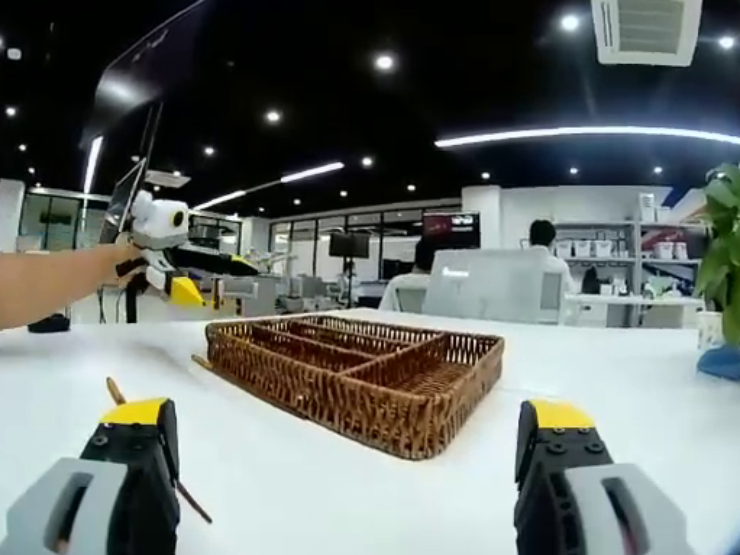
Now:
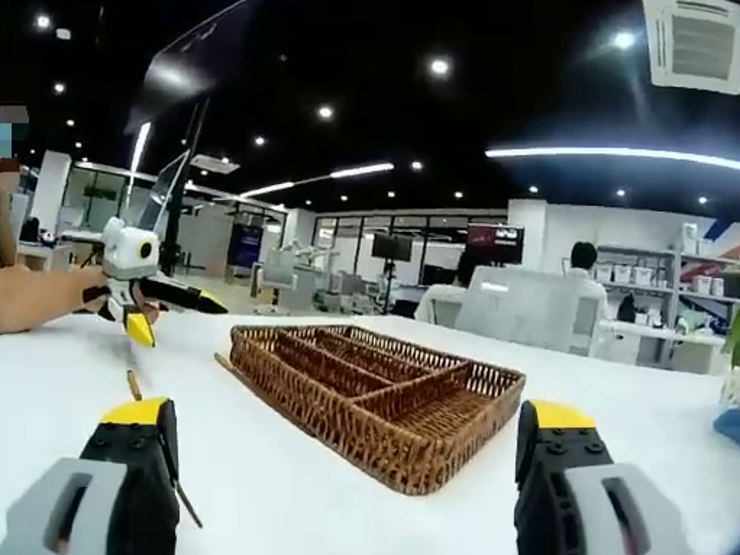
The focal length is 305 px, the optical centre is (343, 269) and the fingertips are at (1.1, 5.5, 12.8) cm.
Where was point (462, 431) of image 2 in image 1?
[456, 386]
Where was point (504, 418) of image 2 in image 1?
[491, 380]
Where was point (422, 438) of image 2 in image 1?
[419, 396]
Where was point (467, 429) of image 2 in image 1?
[459, 385]
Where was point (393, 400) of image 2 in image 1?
[379, 374]
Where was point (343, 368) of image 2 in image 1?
[324, 351]
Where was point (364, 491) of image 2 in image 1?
[363, 462]
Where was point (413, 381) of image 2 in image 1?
[395, 353]
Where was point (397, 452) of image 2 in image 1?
[396, 416]
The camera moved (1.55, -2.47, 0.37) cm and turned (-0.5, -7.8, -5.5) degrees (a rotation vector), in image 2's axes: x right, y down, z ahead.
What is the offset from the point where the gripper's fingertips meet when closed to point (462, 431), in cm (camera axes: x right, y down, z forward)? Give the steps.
In image 1: (456, 386)
Lens distortion: too large to triangulate
Depth ~ 19.3 cm
Right of the camera ~ 9.0 cm
Down from the camera ~ 12.2 cm
Offset = (right, down, depth) - fingertips = (9.0, 12.2, 19.3) - (1.1, 5.5, 12.8) = (7.9, 6.7, 6.5) cm
Between the fingers? no
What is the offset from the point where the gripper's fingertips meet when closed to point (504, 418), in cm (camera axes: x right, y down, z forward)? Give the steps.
In image 1: (491, 380)
Lens distortion: too large to triangulate
Depth ~ 28.5 cm
Right of the camera ~ 18.6 cm
Down from the camera ~ 17.2 cm
Offset = (right, down, depth) - fingertips = (18.6, 17.2, 28.5) - (1.1, 5.5, 12.8) = (17.5, 11.7, 15.7) cm
Between the fingers? no
